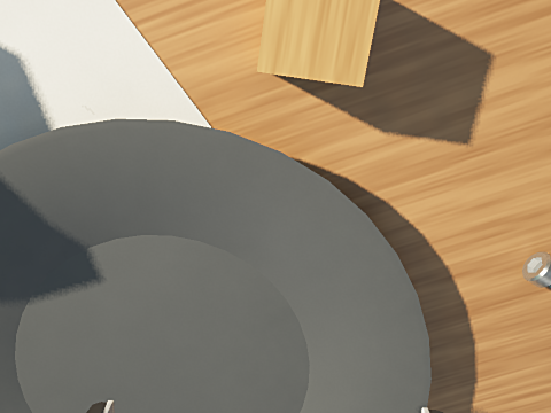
Checking: how far is the block at [318, 39] from my camera right now? -> 14.2 centimetres
Checking: how far is the plate at [152, 283] from my camera right now? -> 19.2 centimetres
Checking: how far is pixel [466, 375] from my camera right now? -> 21.2 centimetres
Checking: how far is pixel [549, 314] from my camera right now? -> 20.4 centimetres
Checking: how far is pixel [385, 219] from my camera right now? -> 19.1 centimetres
